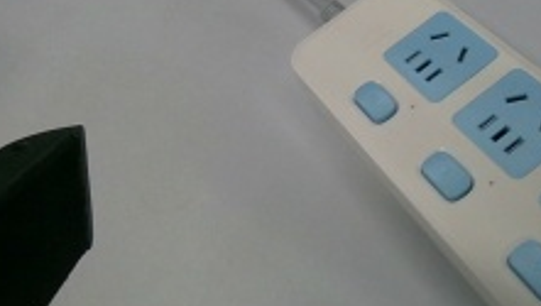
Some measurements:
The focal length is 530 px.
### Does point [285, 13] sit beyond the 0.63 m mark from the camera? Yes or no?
no

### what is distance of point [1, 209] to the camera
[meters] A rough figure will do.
0.07

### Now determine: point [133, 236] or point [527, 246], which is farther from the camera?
point [133, 236]

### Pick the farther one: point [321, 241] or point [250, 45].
point [250, 45]

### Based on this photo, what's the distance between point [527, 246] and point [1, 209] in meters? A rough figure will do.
0.15

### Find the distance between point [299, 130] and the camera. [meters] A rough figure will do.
0.25

